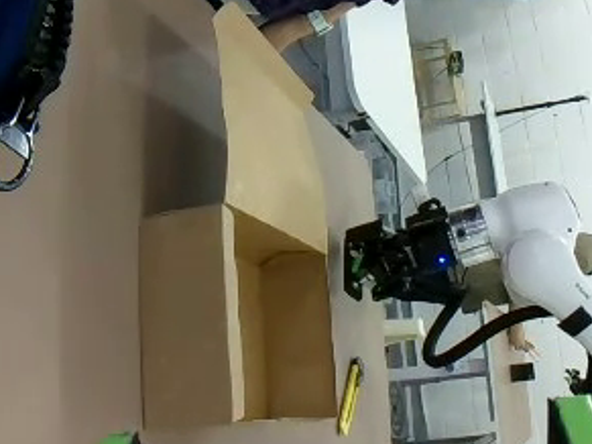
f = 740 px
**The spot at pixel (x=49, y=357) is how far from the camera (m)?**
0.501

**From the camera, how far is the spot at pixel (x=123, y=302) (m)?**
0.594

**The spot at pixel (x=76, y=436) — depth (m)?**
0.511

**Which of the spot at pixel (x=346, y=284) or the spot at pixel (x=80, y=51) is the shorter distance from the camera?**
spot at pixel (x=80, y=51)

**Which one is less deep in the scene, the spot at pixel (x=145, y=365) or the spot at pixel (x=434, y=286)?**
spot at pixel (x=145, y=365)

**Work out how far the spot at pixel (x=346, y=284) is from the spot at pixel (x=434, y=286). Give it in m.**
0.126

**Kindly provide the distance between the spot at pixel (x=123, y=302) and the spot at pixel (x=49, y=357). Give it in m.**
0.103

